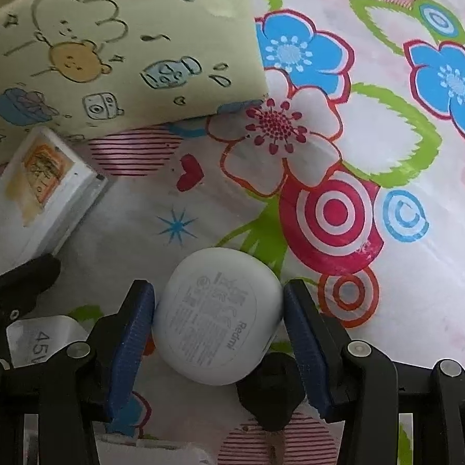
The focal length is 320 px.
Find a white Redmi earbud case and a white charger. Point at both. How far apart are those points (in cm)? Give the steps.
White Redmi earbud case: at (217, 319), depth ≈ 10.6 cm
White charger: at (39, 344), depth ≈ 11.3 cm
Gap across the image ≈ 8.0 cm
Depth gap = 11.3 − 10.6 = 0.7 cm
Distance = √(gap across the image² + depth gap²) = √(8.0² + 0.7²) = 8.0 cm
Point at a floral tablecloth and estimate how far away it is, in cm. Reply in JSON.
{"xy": [428, 215], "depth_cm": 13.6}
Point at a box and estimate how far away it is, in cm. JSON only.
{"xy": [76, 59], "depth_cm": 9.9}
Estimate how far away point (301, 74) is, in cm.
16.4
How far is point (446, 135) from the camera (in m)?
0.14
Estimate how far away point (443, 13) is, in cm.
16.9
